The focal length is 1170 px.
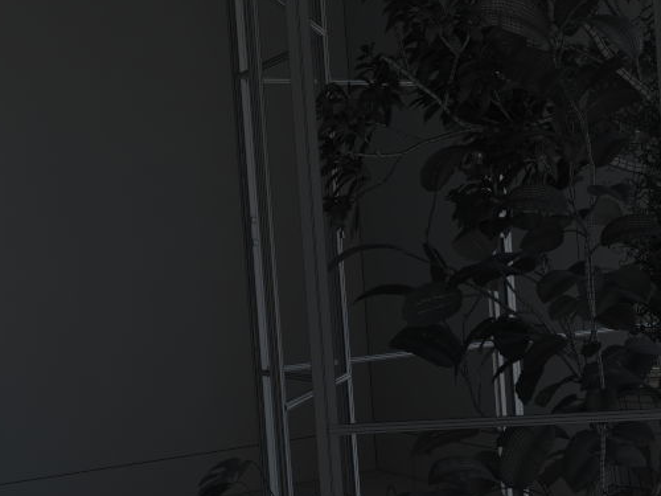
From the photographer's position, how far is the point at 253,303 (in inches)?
176

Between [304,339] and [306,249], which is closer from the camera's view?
[306,249]

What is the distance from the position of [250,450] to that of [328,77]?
191 inches

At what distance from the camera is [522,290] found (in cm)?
686

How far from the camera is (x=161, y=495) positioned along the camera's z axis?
7.88m

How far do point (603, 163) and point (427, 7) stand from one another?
2.34ft

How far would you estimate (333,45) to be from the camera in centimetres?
861

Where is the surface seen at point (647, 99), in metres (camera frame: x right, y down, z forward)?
(0.96, -0.45, 3.49)

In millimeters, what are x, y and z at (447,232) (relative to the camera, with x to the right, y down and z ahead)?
(759, -103, 7566)

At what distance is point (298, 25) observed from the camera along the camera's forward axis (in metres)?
2.55

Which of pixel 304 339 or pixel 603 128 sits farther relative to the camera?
pixel 304 339

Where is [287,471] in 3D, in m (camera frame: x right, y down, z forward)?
(-0.11, 0.57, 2.99)

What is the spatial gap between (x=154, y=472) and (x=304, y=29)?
18.9 feet

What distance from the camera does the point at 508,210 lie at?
124 inches

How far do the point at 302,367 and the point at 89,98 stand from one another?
379 cm

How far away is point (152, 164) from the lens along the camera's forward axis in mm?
7957

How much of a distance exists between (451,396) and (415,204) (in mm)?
1313

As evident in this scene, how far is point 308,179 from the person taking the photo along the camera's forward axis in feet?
8.34

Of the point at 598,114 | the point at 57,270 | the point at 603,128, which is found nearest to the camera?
the point at 603,128

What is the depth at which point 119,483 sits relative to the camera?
7.75 meters

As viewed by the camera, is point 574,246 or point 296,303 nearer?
point 574,246

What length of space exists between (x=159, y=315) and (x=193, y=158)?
1.09 metres

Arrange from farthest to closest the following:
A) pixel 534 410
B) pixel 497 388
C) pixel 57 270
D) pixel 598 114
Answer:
pixel 57 270, pixel 534 410, pixel 497 388, pixel 598 114
